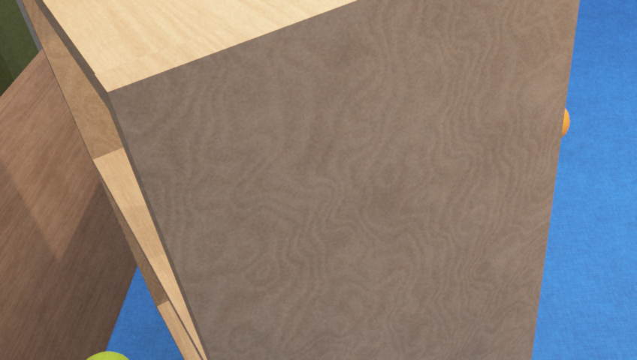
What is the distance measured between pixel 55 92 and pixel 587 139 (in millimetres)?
834

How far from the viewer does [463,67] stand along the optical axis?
1.012ft

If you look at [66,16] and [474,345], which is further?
[474,345]

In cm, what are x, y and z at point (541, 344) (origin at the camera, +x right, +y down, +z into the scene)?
(21.7, 16.1, 60.7)

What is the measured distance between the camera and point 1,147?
88.4 centimetres

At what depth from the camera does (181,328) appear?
65.7 cm

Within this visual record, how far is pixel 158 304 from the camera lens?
2.251 ft

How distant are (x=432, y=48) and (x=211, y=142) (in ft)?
0.374

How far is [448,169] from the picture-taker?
1.120 ft

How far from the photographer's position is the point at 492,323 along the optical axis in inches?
17.92

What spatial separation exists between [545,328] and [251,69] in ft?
1.612

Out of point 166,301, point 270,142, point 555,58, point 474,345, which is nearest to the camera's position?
point 270,142

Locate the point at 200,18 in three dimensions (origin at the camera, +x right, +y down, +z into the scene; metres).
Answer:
(-0.050, -0.069, 0.264)

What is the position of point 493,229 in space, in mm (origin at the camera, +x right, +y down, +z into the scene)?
(111, 32, 394)

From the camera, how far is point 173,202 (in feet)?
0.846

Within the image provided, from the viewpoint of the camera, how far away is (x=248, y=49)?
24.1 cm

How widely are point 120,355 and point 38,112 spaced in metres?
0.535

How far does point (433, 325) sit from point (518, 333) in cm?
11.0

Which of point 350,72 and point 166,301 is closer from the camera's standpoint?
point 350,72

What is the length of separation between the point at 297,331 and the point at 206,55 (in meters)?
0.172

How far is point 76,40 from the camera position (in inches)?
10.33

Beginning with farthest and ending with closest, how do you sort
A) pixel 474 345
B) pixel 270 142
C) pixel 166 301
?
pixel 166 301
pixel 474 345
pixel 270 142

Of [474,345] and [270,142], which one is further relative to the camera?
[474,345]
